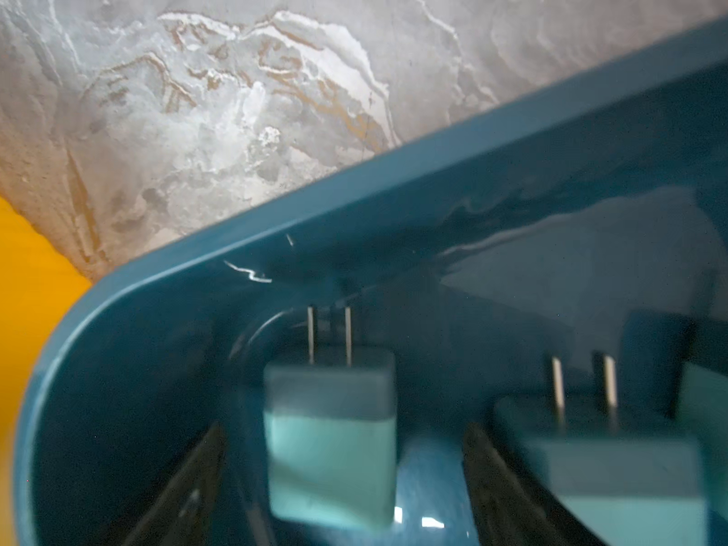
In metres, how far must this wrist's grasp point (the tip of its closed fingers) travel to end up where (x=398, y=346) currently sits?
0.034

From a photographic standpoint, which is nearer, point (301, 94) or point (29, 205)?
point (301, 94)

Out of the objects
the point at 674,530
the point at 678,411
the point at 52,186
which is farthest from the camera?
the point at 52,186

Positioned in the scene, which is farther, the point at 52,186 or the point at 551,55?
the point at 52,186

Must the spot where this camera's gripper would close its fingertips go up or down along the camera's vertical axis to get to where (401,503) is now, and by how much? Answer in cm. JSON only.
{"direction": "down", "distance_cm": 2.7}

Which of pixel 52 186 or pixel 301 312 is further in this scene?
pixel 52 186

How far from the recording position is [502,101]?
0.107 m

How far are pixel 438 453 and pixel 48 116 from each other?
0.227 metres

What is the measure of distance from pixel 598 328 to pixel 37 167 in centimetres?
25.0

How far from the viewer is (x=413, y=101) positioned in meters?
0.113

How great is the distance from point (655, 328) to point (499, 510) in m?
0.071

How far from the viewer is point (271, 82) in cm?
12.2

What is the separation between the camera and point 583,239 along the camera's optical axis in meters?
0.101

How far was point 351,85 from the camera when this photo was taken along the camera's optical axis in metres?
0.116

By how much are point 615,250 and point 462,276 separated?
0.046 metres

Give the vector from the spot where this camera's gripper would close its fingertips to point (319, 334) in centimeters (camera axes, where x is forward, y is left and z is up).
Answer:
(1.7, 1.3, 2.9)

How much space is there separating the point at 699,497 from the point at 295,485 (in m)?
0.096

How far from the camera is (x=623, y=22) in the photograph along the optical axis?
10.1cm

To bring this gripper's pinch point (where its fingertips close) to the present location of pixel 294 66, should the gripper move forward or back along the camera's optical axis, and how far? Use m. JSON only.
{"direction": "forward", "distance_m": 0.025}

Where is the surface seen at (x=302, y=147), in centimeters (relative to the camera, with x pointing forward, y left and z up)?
(12.0, 2.5, 4.7)

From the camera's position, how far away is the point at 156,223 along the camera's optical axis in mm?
132

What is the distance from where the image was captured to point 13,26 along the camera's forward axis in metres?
0.146

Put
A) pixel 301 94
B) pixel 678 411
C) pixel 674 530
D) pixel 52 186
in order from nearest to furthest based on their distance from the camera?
pixel 674 530
pixel 678 411
pixel 301 94
pixel 52 186

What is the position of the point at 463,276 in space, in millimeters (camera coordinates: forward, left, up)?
(107, -34, -1)

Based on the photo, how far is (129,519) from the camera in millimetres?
59

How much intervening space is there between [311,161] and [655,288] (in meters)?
0.121

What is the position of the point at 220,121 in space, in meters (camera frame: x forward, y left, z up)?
(0.126, 0.061, 0.060)
